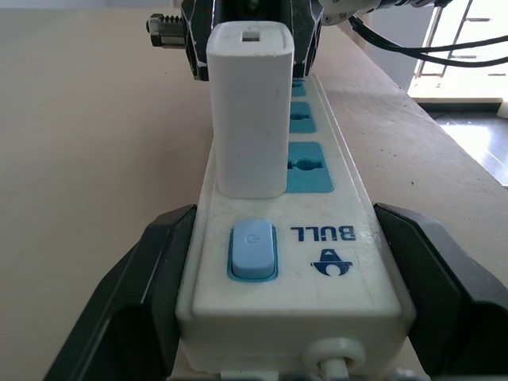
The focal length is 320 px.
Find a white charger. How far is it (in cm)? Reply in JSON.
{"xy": [250, 111], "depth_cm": 8.4}
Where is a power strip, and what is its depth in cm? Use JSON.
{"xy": [317, 239], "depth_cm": 8.8}
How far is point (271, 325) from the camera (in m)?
0.073
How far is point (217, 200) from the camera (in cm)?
10.2
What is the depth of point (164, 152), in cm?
18.6
